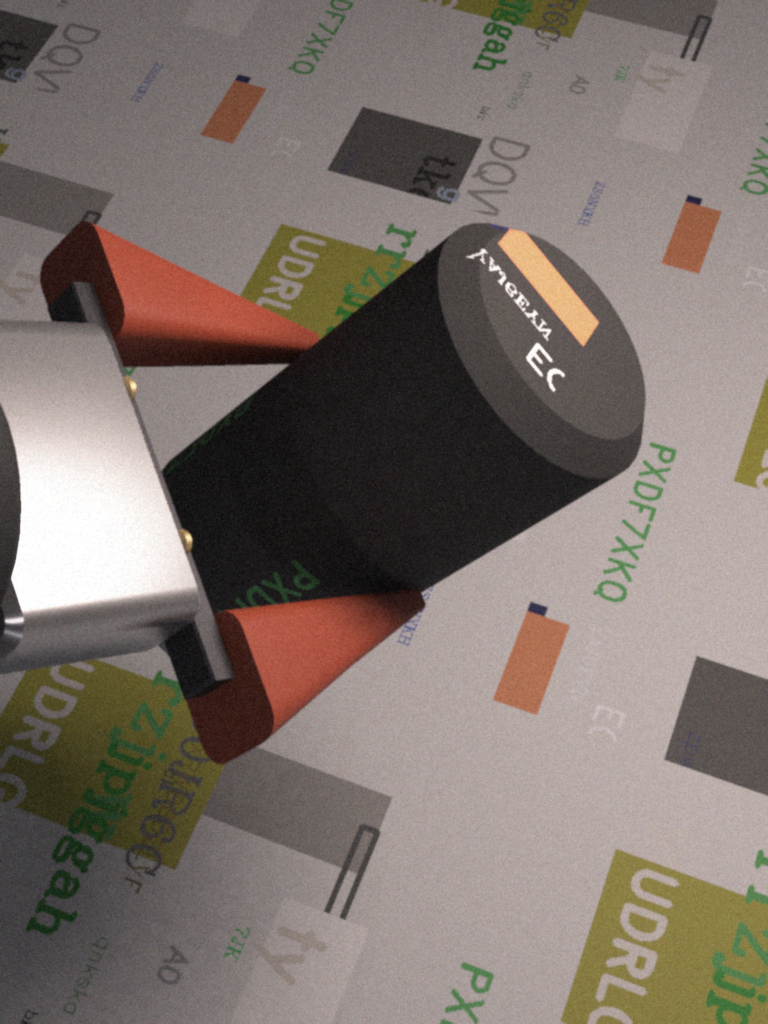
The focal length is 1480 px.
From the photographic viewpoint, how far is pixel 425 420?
30.0 centimetres

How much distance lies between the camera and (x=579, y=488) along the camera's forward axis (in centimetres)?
30.9

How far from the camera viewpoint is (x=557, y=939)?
1.496 ft

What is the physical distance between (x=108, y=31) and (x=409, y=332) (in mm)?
437

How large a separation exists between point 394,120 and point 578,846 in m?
0.331

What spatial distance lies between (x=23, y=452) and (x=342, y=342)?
8.1 centimetres

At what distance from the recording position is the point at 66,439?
27.6 cm

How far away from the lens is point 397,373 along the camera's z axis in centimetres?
30.2

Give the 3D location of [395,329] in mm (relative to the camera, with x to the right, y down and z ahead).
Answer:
(2, -38, 304)

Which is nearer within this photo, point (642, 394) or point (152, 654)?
point (642, 394)

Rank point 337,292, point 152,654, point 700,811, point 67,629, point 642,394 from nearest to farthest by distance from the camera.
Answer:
point 67,629 < point 642,394 < point 700,811 < point 152,654 < point 337,292

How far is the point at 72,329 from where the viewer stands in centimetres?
29.0

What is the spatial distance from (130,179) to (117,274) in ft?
1.105

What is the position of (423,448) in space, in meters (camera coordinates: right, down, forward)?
(0.008, -0.013, 0.303)

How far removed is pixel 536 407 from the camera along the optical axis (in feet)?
0.961

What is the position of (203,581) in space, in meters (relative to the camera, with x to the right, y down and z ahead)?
(-0.042, 0.016, 0.348)

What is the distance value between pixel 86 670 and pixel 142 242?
19.4 centimetres

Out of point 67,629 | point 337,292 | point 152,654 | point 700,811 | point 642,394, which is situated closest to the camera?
point 67,629

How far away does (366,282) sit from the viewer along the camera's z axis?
23.43 inches

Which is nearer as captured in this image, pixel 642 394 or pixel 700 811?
pixel 642 394

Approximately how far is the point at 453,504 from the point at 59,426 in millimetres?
83

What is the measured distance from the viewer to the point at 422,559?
1.069 feet
